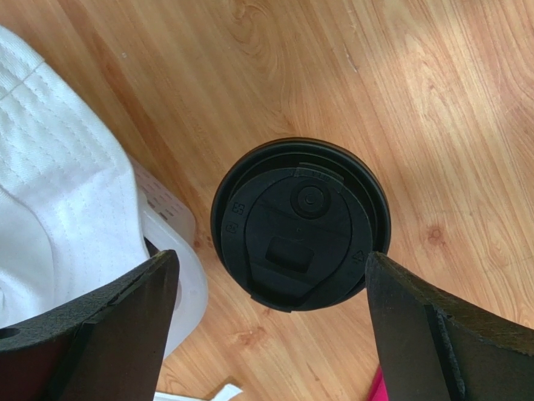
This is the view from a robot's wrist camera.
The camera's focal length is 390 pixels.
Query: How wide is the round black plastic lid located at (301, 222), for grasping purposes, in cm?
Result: approximately 8.4 centimetres
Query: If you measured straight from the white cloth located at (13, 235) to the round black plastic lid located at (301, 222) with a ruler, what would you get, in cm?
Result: approximately 12.2 centimetres
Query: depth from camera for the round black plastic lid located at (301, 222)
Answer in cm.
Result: approximately 17.9 centimetres
